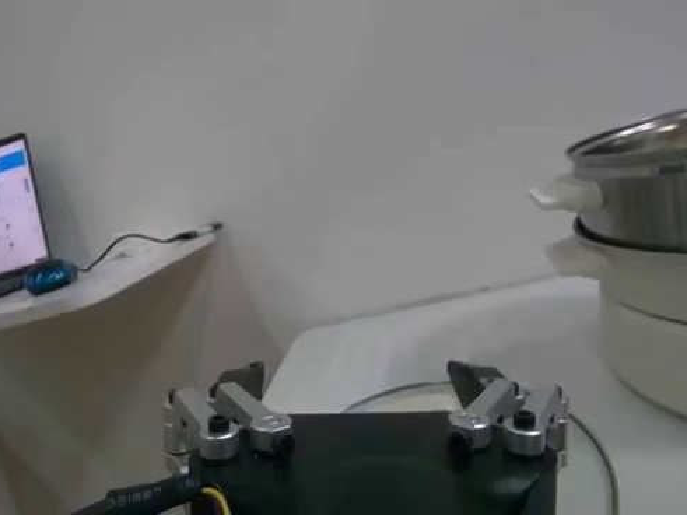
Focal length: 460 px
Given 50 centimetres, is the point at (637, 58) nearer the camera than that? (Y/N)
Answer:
N
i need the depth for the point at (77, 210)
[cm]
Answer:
83.7 centimetres
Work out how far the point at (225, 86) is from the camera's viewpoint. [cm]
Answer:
74.5 centimetres
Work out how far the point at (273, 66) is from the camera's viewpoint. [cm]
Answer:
72.6 centimetres
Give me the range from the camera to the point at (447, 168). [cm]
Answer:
72.2 centimetres
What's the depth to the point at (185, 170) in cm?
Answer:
78.7 centimetres
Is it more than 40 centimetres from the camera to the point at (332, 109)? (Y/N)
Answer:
Y
